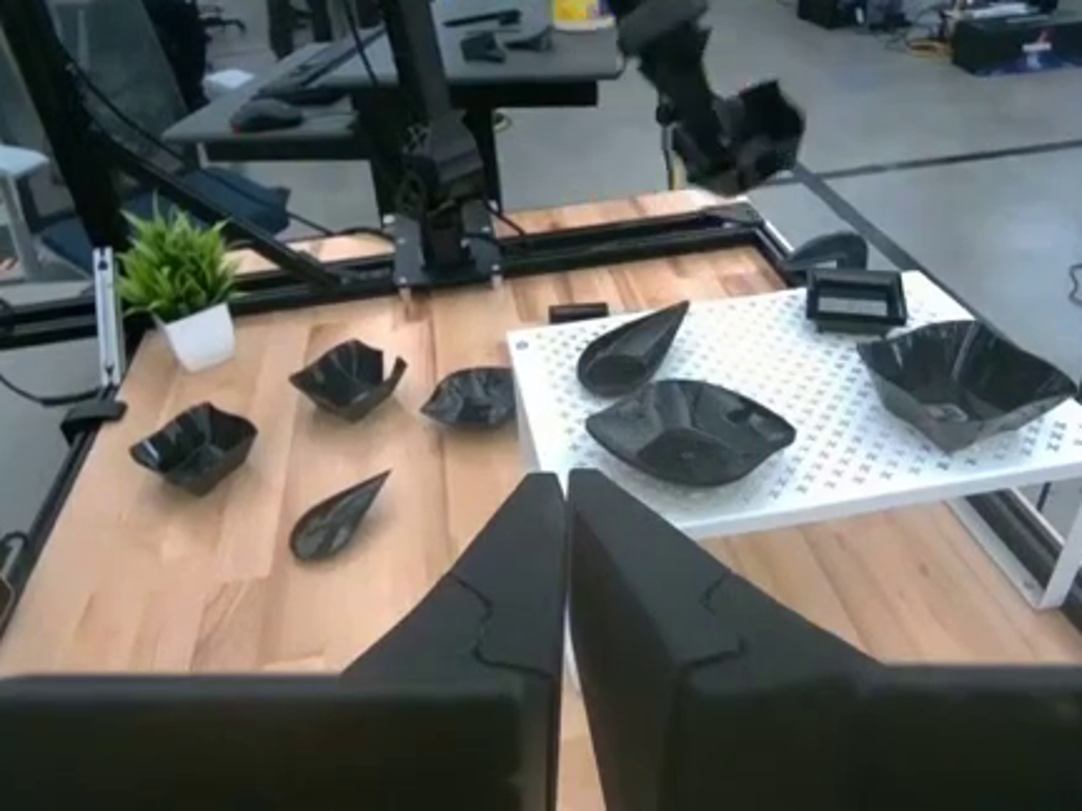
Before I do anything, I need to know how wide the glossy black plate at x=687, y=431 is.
8.7cm

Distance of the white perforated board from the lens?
45.0cm

